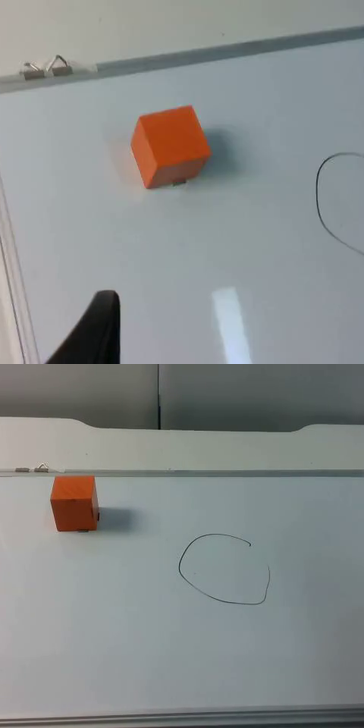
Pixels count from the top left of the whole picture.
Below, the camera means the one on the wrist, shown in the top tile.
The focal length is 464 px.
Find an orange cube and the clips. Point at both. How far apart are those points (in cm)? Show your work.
Orange cube: pixel (171, 145), depth ≈ 38.8 cm
Clips: pixel (47, 68), depth ≈ 46.5 cm
Offset in the image plane ≈ 14.5 cm
Depth offset = 46.5 - 38.8 = 7.7 cm
Total distance = √(offset in the image plane² + depth offset²) = √(14.5² + 7.7²) = 16.4 cm
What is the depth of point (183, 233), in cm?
41.2
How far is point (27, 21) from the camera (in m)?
0.490
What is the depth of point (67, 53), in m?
0.481
